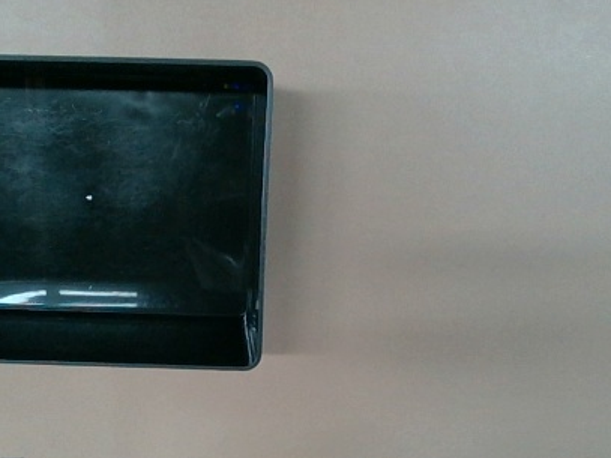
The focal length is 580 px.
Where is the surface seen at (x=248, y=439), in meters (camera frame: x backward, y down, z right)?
(-0.594, 0.221, -0.060)

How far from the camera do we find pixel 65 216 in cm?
52.3

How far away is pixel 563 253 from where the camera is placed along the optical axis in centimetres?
58.3

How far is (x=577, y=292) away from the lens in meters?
0.593

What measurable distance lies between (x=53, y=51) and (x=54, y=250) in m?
0.179

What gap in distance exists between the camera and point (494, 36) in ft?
1.758

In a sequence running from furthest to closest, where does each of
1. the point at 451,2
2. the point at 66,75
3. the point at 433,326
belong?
the point at 433,326 → the point at 451,2 → the point at 66,75

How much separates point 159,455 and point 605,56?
1.876 feet

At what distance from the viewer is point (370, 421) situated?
601 mm

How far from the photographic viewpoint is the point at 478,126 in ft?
1.806

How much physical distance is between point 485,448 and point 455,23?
1.389 ft

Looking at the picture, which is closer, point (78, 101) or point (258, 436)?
point (78, 101)

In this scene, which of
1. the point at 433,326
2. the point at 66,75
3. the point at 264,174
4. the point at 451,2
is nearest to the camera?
the point at 264,174

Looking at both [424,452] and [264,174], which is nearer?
[264,174]

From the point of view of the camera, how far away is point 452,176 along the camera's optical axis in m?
0.557

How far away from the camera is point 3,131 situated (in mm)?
501

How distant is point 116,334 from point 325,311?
201 mm

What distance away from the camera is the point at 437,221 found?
56.5cm

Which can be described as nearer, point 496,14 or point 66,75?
point 66,75

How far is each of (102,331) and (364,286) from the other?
250 mm

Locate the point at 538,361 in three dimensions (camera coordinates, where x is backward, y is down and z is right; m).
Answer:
(-0.604, 0.134, 0.233)

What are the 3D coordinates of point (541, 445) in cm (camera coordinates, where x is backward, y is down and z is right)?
(-62.6, 22.9, 24.8)

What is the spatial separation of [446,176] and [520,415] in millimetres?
265
